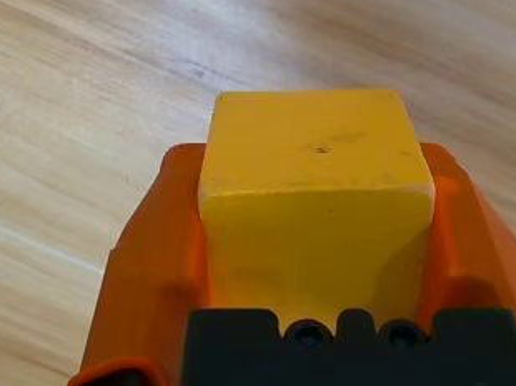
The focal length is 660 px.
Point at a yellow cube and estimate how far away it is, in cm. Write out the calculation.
Pixel: (317, 182)
Edge pixels: (200, 213), (431, 205)
Span in pixels = √((431 - 200)² + (213 - 205)²) = 231 px
True span ≈ 4.1 cm
Depth = focal length × true span / span in pixels = 660 × 4.1 / 231 = 11.7 cm
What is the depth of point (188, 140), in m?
0.26
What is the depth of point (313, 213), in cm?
11.7
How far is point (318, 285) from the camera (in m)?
0.12
